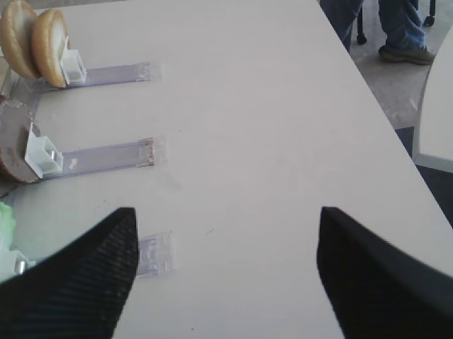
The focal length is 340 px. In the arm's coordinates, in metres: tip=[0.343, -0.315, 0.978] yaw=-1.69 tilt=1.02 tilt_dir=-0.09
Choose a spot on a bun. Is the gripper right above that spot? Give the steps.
Bun: at (49, 35)
Spot straight below the gripper: (236, 338)
Offset right in the image ≈ -0.214 m
Offset up in the image ≈ 0.311 m
Image right, in the arm's axes = (cos(yaw), sin(yaw)) = (cos(-1.69), sin(-1.69)) = (-0.119, -0.993)
Image up, in the arm's axes = (-sin(yaw), cos(yaw)) = (0.993, -0.119)
Move = offset right × image right + offset up × image up = -0.214 × (-0.119, -0.993) + 0.311 × (0.993, -0.119) = (0.334, 0.175) m
Target = tip + move = (0.343, -0.315) + (0.334, 0.175) = (0.677, -0.140) m
Distance to move = √(0.334² + 0.175²) = 0.377 m
Lined up (within 0.02 m)? 0.377 ≥ 0.02, so no
